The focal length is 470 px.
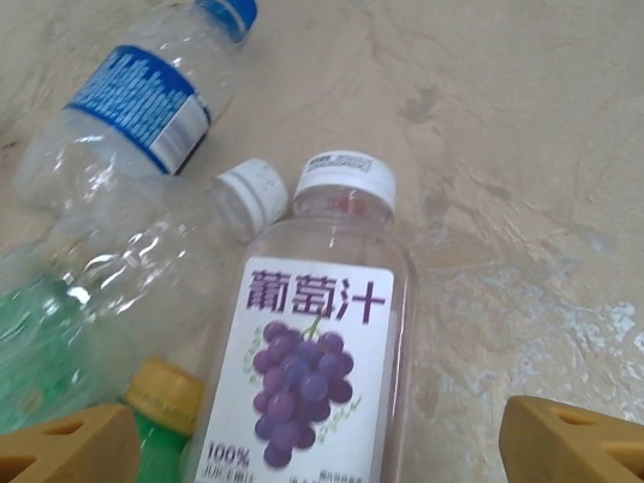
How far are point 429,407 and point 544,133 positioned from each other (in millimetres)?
130

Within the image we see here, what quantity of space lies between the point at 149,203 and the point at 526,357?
15.1 centimetres

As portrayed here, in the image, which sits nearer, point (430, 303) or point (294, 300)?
point (294, 300)

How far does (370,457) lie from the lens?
13.4 centimetres

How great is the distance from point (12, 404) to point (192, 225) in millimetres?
80

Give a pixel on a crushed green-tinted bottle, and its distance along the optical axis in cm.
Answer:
(4,361), 13.2 cm

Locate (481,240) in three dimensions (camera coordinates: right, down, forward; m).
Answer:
(0.066, 0.000, 0.196)

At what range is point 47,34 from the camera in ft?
1.11

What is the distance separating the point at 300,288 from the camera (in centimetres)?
15.8

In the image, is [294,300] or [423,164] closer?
[294,300]

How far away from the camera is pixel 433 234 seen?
20.2cm

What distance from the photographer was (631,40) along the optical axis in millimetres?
222

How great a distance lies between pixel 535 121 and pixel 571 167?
28 millimetres

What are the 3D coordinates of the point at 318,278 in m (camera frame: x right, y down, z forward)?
(-0.001, 0.012, 0.158)

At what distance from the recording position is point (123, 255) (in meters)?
0.16

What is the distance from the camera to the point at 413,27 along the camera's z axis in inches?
10.15

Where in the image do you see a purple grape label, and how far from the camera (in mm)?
(316,325), 153 mm

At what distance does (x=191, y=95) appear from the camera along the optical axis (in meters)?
0.22

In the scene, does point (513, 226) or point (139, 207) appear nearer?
point (139, 207)
